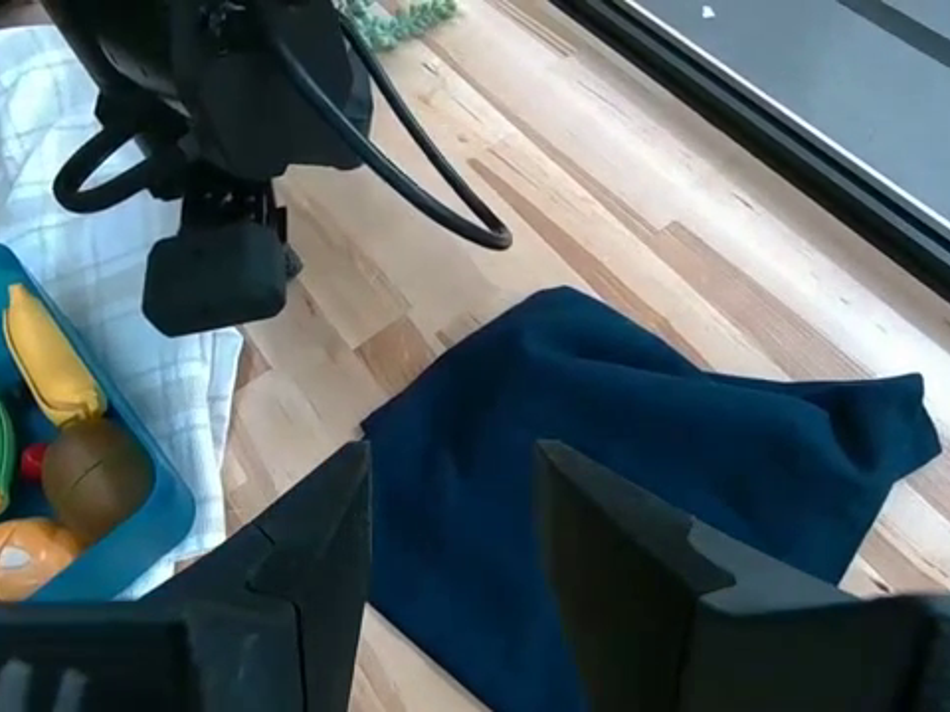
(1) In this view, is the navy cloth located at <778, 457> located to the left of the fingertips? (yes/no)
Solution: no
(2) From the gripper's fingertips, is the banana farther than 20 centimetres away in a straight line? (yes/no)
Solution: yes
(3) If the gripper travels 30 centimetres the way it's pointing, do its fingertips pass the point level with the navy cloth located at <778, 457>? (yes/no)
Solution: yes
